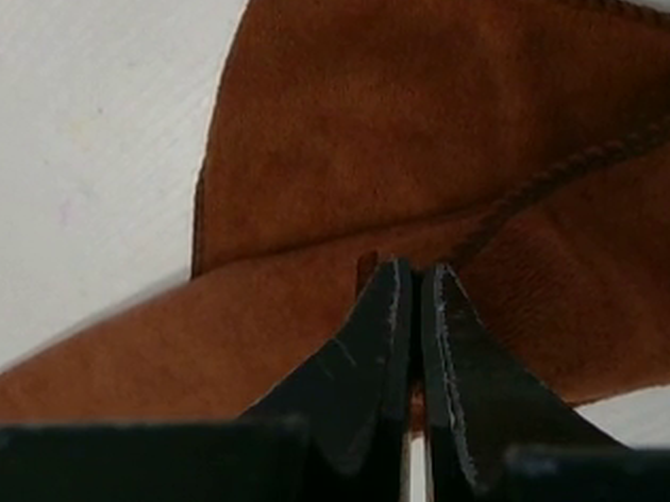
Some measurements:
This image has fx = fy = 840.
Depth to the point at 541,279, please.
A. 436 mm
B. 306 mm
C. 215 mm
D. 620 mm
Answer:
C.
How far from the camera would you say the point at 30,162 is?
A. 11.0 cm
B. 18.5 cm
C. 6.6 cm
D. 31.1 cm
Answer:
D.
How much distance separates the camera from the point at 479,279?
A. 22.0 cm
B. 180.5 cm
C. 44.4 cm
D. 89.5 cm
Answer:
A.
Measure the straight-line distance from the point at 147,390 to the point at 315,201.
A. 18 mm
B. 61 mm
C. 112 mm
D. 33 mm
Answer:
C.
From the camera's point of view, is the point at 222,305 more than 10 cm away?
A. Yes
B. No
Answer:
A.
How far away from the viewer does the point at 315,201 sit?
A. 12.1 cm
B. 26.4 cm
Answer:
B.
